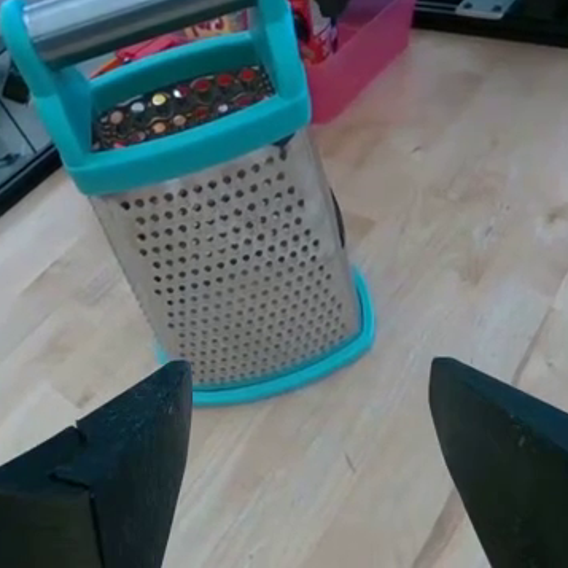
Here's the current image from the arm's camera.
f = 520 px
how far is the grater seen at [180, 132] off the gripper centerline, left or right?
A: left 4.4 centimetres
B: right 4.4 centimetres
A
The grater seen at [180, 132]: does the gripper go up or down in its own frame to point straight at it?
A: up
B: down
A
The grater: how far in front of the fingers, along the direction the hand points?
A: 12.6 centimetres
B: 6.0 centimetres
A
